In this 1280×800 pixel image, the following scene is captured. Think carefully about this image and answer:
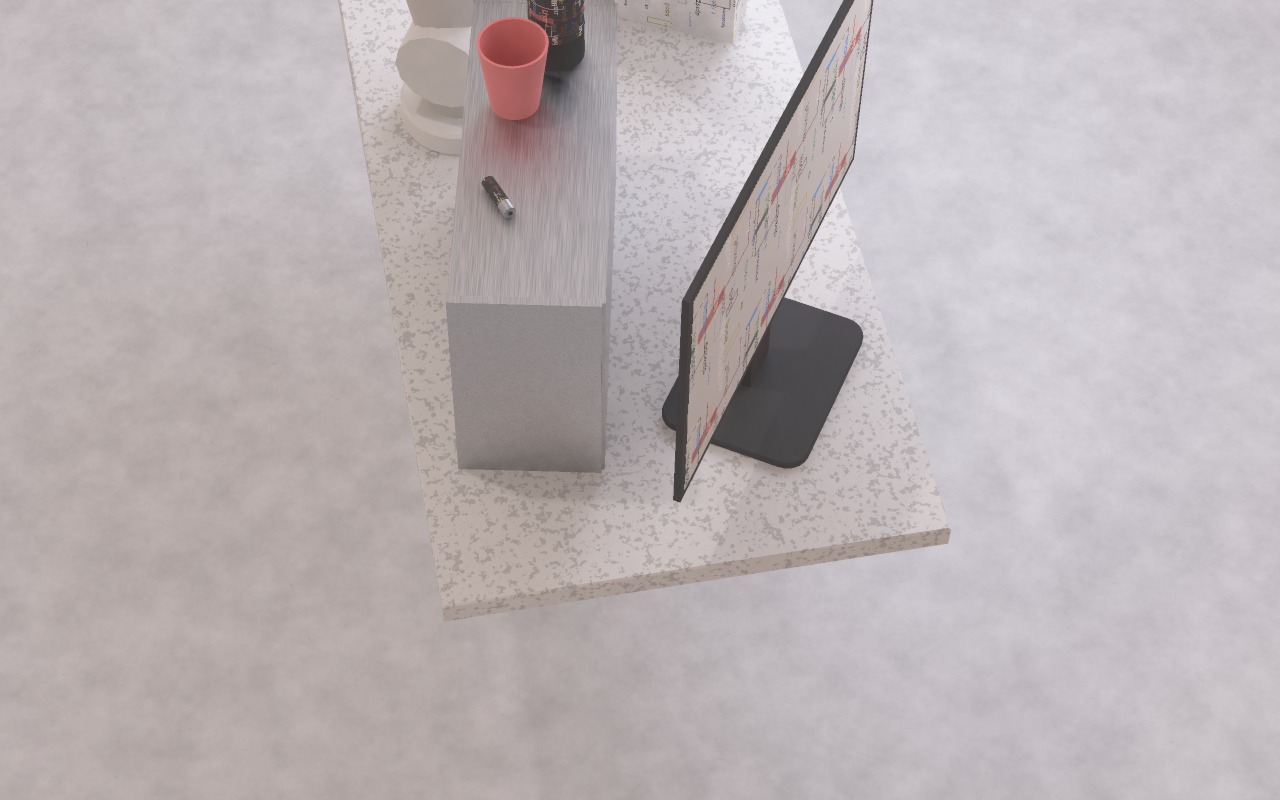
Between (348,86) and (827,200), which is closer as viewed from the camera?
(827,200)

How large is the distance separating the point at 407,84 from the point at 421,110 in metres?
0.062

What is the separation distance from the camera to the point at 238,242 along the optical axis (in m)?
3.677

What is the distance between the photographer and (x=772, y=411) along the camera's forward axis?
2.710m

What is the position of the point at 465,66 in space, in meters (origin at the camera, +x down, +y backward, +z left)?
(-0.381, -2.832, 0.199)

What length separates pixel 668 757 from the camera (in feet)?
10.382

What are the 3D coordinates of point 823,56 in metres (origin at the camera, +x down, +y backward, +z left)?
(-0.342, -2.473, -0.183)

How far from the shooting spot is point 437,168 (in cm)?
293.2

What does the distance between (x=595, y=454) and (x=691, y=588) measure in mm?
715

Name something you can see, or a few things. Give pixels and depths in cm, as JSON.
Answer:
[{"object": "monitor", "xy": [736, 301], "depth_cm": 246.1}, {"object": "battery", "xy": [498, 196], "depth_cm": 251.3}]

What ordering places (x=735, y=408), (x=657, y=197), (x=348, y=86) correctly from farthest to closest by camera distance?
(x=348, y=86), (x=657, y=197), (x=735, y=408)

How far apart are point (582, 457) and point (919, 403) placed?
3.220ft

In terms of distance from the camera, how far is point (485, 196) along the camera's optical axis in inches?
99.64

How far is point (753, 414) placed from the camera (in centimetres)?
270.7

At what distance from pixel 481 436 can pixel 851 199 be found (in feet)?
4.175

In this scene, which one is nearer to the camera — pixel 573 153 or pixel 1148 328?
pixel 573 153

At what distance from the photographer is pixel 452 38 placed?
2814 millimetres

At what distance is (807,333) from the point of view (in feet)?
9.109
